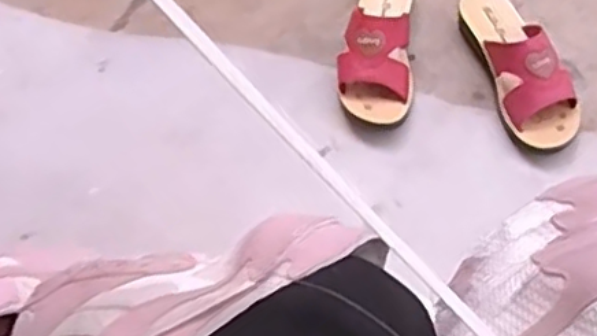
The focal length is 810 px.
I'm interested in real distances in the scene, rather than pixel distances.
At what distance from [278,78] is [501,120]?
10.35 inches

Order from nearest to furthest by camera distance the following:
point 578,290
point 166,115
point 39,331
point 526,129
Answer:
point 578,290 < point 39,331 < point 526,129 < point 166,115

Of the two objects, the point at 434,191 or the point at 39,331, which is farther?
the point at 434,191

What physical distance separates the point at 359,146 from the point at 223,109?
0.573 feet

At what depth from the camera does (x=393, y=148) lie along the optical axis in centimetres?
92.5

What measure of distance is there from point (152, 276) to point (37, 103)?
61.5 cm

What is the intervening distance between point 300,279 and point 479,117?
582 millimetres

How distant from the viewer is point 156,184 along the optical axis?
0.956 metres

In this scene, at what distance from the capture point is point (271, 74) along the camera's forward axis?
953 millimetres

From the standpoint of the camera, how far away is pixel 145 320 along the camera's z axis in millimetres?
420

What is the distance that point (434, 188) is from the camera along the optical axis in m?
0.898

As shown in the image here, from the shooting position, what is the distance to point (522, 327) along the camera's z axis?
1.203 feet

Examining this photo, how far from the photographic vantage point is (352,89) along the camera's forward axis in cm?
91.9

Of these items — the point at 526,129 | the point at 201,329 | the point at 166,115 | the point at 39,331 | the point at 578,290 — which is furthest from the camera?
the point at 166,115

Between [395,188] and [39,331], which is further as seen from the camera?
[395,188]

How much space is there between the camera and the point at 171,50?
102.8 cm

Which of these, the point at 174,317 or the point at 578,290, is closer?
the point at 578,290

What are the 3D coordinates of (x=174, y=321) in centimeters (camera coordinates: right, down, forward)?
(-6.2, 7.7, 41.1)

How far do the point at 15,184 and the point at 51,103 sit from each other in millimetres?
109

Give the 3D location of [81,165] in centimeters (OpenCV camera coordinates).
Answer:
(-25.5, -0.3, 97.3)

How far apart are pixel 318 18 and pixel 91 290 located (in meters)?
0.636

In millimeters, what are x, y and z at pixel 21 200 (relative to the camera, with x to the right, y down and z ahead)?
(-319, 38, 956)

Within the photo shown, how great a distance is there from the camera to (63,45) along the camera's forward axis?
3.402ft
